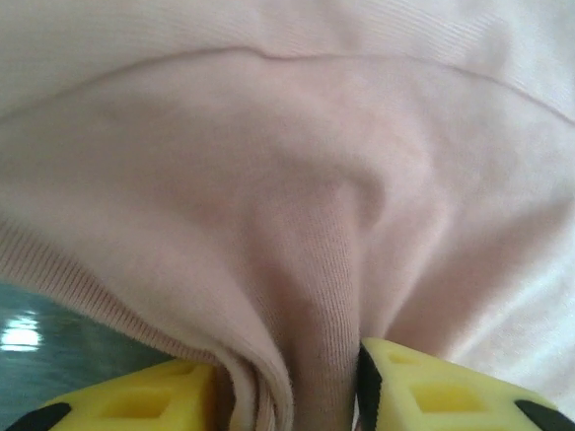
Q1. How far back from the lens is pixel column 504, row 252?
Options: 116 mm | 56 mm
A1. 116 mm

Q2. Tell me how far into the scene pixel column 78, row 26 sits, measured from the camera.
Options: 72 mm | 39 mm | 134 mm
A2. 72 mm

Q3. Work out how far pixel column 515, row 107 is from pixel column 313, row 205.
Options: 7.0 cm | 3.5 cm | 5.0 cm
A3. 7.0 cm

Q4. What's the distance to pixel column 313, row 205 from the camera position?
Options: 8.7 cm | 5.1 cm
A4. 8.7 cm

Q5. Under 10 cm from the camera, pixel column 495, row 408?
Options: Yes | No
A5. Yes

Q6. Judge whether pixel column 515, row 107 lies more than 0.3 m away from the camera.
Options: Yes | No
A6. No

